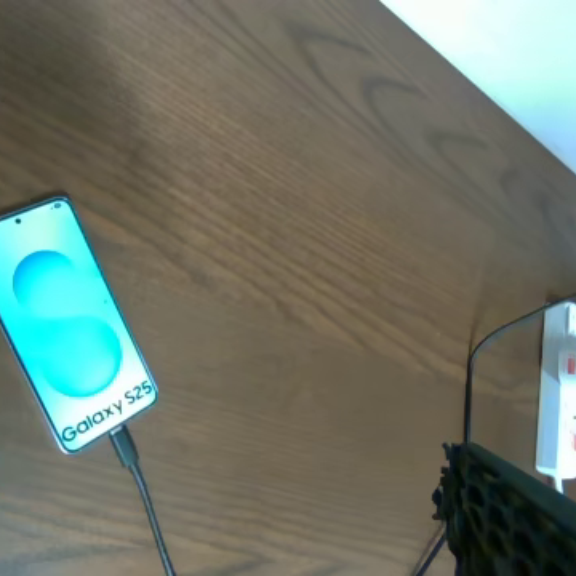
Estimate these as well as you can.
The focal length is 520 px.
Input: How far laterally do the gripper fingers have to travel to be aligned with the phone near (29, 255)? A rough figure will do.
Output: 11 cm to the left, more or less.
Input: How far does the phone near (29, 255) lie from the point of view of this shot? A rough figure will do.
Output: Close to 31 cm.
